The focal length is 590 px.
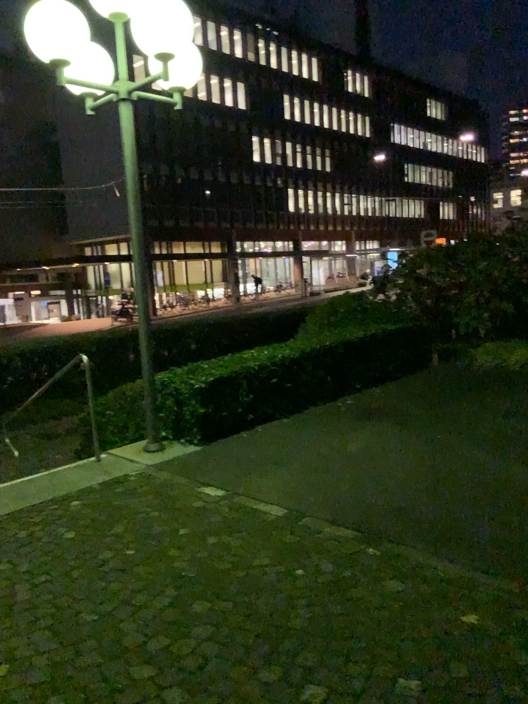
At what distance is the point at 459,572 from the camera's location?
2.92m

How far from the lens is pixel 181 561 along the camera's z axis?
325cm

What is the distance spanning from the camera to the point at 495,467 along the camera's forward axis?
4449 mm

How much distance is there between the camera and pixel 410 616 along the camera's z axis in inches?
101

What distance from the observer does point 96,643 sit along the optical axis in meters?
2.54

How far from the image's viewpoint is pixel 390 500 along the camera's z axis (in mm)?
3934

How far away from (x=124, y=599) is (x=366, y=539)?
137 centimetres

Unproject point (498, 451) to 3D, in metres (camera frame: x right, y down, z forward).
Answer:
(1.94, 0.88, 4.85)

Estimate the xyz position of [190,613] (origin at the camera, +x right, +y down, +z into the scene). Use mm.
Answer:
(-338, 1245, 2715)

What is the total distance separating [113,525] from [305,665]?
190cm

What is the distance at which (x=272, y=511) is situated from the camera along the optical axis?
3.88 m

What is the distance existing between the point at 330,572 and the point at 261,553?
0.45 metres

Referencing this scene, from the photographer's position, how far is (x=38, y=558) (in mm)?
3414

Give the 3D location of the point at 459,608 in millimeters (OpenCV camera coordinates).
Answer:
(872, 1169, 2604)

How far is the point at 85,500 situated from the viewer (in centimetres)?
429
